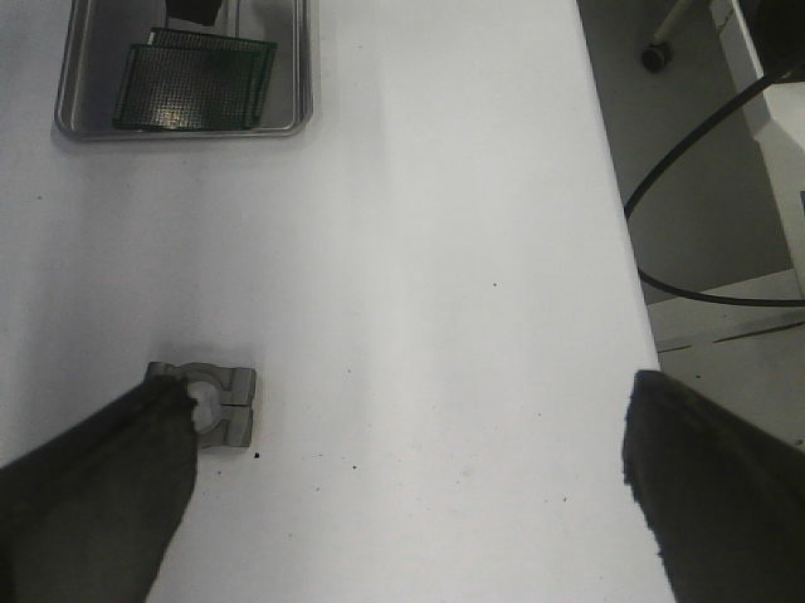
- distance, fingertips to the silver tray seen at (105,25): 39.8 cm
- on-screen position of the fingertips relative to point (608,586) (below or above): above
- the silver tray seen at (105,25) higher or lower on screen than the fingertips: higher
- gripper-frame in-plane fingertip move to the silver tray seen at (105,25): 18.8 cm to the left, then 8.2 cm up
